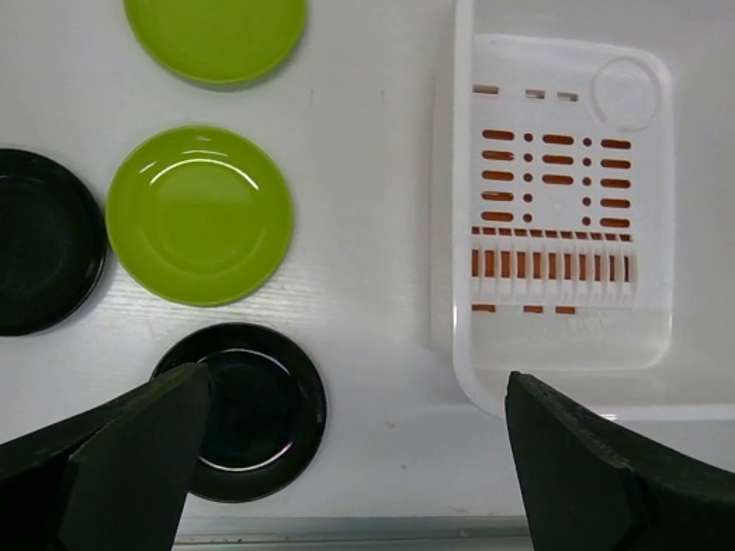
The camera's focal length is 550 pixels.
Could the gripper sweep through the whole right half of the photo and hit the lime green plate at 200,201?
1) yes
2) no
2)

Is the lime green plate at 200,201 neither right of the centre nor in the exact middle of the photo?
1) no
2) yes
2)

